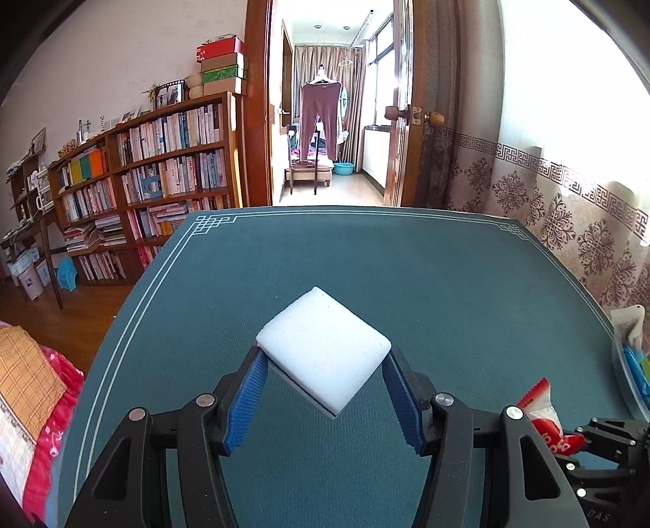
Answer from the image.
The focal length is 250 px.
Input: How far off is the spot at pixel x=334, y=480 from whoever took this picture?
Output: Maybe 13.2 centimeters.
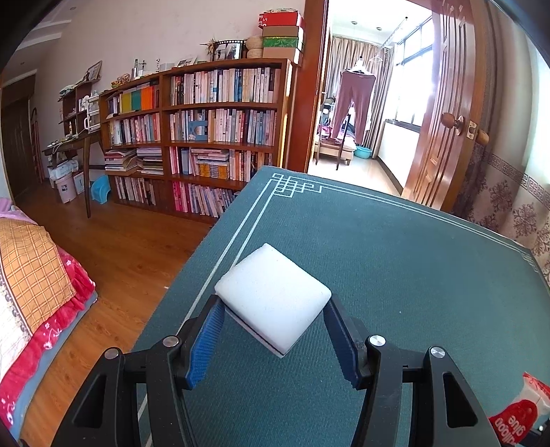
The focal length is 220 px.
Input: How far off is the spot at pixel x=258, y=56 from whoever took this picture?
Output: Maybe 93.7 centimeters.
